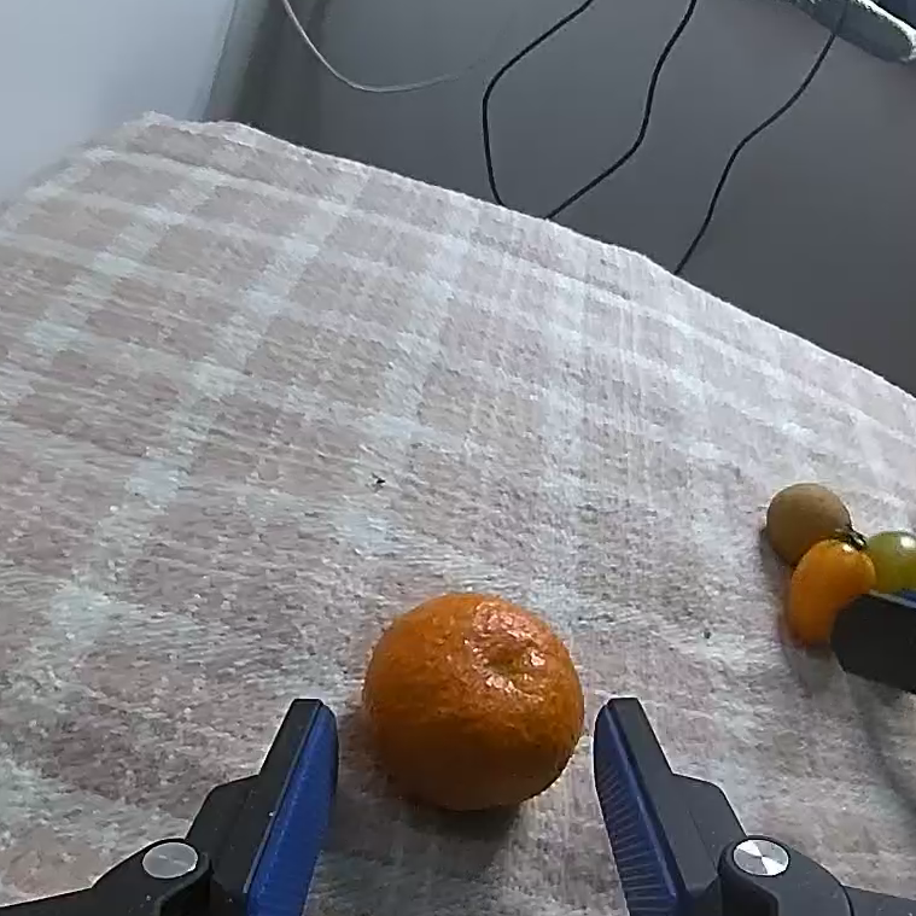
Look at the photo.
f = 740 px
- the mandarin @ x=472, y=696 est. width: 4 cm
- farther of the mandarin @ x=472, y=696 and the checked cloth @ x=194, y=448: the checked cloth
